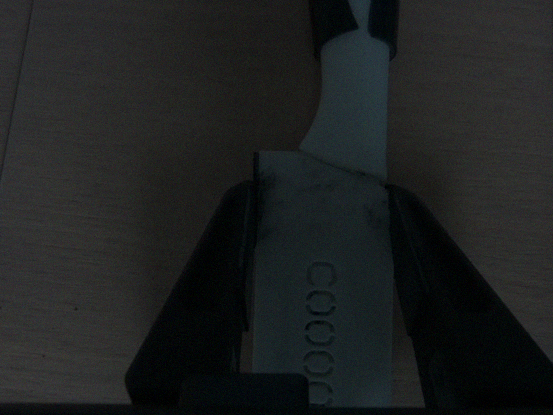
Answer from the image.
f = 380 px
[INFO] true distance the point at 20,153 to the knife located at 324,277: 12 cm
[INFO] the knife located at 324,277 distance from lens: 12 cm
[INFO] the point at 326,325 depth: 11 cm
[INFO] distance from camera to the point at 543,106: 13 cm
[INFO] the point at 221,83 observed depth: 14 cm
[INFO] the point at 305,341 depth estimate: 12 cm
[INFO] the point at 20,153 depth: 14 cm
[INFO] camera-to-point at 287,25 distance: 14 cm
